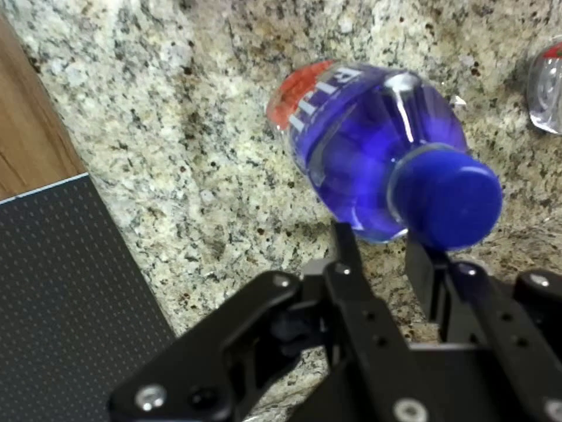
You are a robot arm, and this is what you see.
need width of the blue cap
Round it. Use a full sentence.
To grasp the blue cap, the gripper must open about 0.03 metres.
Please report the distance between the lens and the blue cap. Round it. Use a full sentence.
The distance between the camera and the blue cap comes out to 0.12 metres.
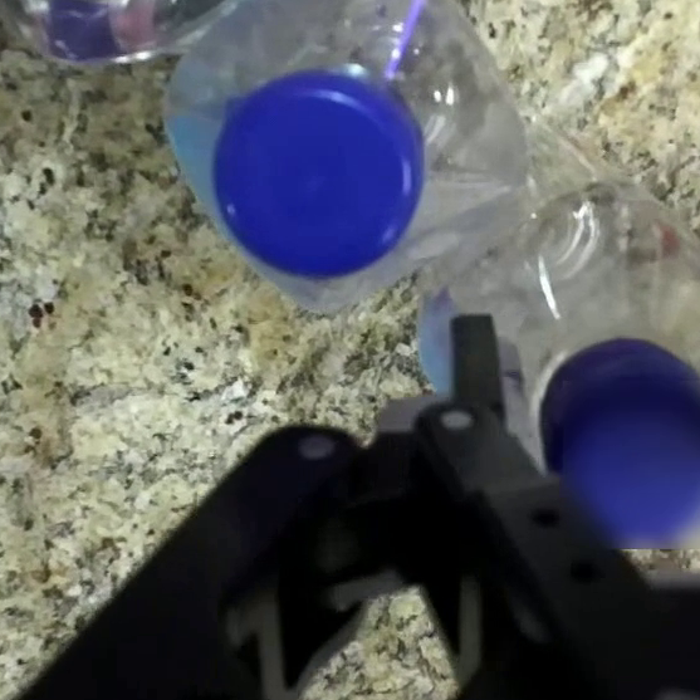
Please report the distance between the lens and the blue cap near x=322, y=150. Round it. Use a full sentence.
The distance between the camera and the blue cap near x=322, y=150 comes out to 0.13 metres.
